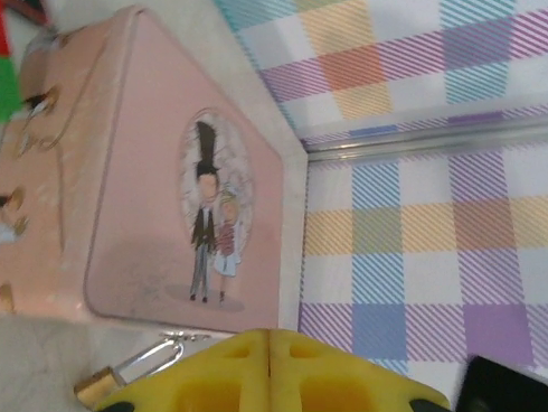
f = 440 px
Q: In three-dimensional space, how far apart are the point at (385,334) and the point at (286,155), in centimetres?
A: Around 33.5cm
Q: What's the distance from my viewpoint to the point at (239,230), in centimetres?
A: Around 34.5cm
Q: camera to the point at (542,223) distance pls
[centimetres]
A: Around 70.5cm
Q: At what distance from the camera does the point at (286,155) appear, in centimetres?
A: Around 73.1cm
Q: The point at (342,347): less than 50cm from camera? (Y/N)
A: N
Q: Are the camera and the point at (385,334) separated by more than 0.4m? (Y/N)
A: Y
